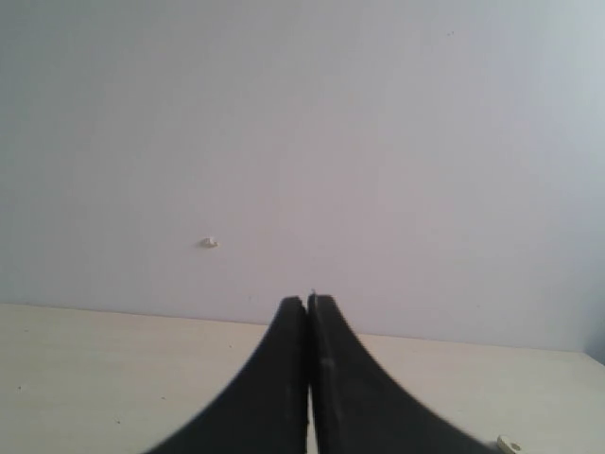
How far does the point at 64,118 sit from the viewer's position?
0.581 m

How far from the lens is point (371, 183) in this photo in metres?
0.743

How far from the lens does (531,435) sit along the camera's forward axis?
2.074ft

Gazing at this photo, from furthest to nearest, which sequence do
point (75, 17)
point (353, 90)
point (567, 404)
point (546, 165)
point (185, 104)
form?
point (546, 165), point (567, 404), point (353, 90), point (185, 104), point (75, 17)

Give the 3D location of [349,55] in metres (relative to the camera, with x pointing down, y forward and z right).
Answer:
(-0.218, 0.675, 0.070)

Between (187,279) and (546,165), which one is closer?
(187,279)

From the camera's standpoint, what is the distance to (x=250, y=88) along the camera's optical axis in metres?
0.641

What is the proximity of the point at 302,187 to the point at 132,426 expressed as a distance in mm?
382

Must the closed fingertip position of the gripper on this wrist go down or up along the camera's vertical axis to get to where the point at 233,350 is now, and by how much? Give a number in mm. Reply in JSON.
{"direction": "down", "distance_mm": 172}

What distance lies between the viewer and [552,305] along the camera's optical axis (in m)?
0.951

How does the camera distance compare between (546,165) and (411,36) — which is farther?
(546,165)

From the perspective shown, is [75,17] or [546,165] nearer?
[75,17]

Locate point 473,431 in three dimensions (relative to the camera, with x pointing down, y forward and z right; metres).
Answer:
(0.248, 0.518, 0.190)

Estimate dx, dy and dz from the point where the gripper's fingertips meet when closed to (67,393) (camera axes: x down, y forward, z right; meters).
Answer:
(0.161, 0.362, -0.241)

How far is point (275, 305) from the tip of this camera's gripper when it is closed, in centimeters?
57.9

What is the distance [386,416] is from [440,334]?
2.888 ft

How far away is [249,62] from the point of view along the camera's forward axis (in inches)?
24.88

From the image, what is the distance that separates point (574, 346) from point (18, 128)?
3.596 feet

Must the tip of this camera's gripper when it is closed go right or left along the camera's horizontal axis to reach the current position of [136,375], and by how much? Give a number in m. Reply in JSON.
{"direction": "left", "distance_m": 0.193}

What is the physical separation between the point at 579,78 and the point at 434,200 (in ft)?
1.100

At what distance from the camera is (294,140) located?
2.232 feet

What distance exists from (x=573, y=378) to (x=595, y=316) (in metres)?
0.197

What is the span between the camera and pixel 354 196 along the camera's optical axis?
738 mm

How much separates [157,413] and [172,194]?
11.18 inches

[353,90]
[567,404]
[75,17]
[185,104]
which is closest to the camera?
[75,17]

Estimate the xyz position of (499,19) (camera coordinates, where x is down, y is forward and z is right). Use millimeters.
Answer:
(-296, 747, 316)

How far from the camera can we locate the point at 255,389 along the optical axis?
0.076 m
